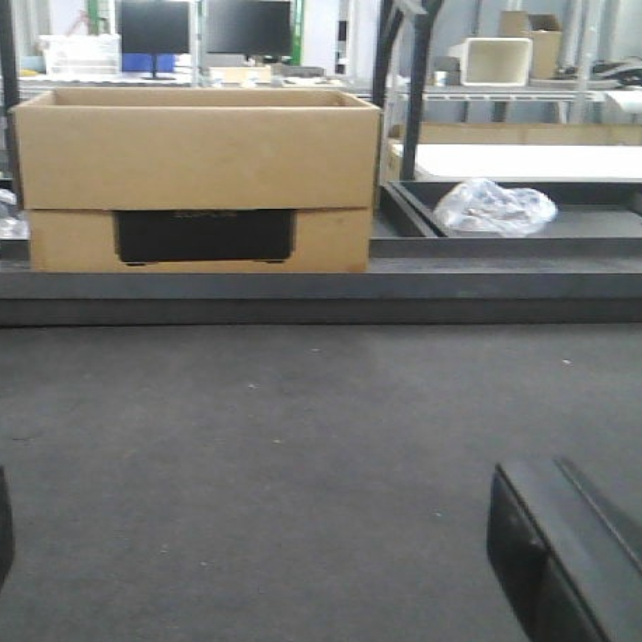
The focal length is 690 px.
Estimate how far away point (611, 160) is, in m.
2.252
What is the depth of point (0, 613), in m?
0.495
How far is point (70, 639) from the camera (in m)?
0.474
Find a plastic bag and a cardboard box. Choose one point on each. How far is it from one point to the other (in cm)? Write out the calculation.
Plastic bag: at (478, 203), depth ≈ 166.1 cm
Cardboard box: at (192, 157), depth ≈ 86.5 cm
Offset in the image plane ≈ 62.4 cm
Depth offset = 166.1 - 86.5 = 79.6 cm
Total distance = √(offset in the image plane² + depth offset²) = √(62.4² + 79.6²) = 101.1 cm
